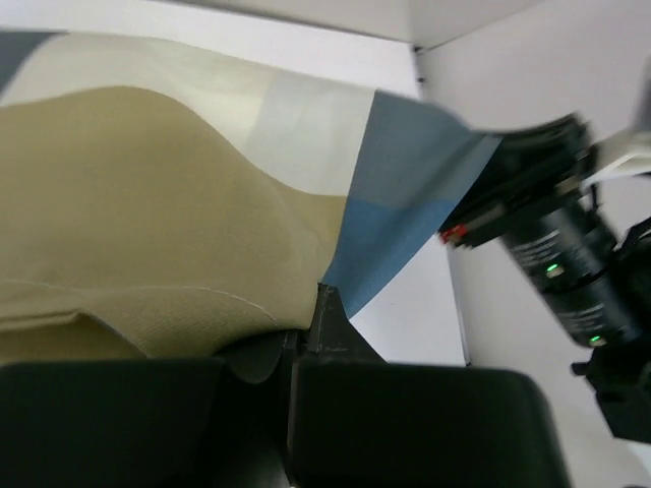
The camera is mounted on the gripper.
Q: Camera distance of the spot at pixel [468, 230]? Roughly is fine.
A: That's 27 centimetres.
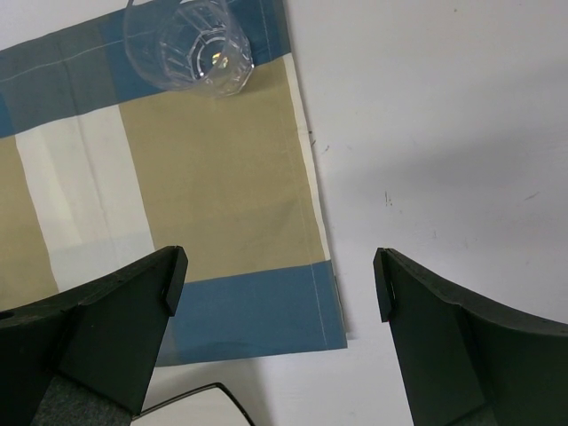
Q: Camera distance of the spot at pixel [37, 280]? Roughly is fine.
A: That's 40 centimetres.
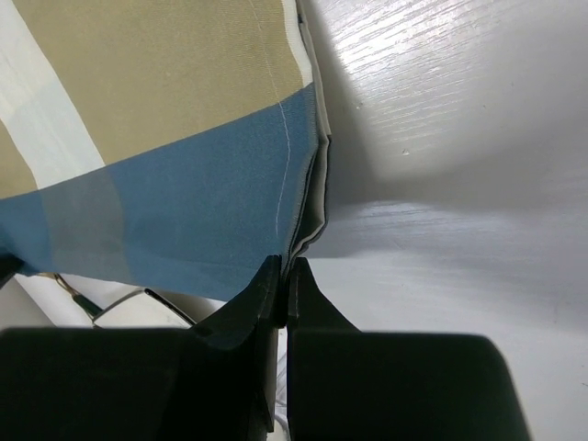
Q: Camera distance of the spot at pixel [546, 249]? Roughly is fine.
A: That's 12 centimetres.
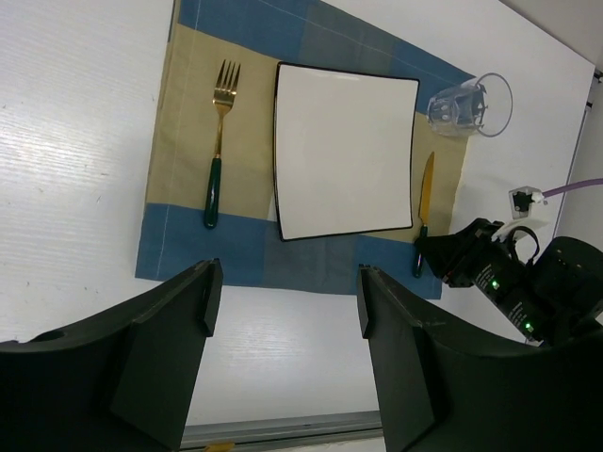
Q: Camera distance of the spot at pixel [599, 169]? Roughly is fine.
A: That's 75 centimetres.
